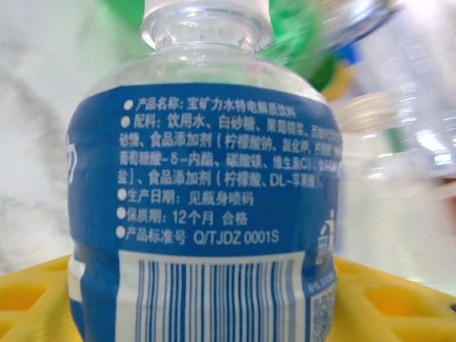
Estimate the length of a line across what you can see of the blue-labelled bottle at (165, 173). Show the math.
True span ≈ 5.8 cm
Edge pixels: (69, 173), (338, 173)
Span in the image = 338 - 69 = 269 px
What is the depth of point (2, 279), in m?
0.073
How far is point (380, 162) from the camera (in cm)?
22.0
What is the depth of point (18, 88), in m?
0.138
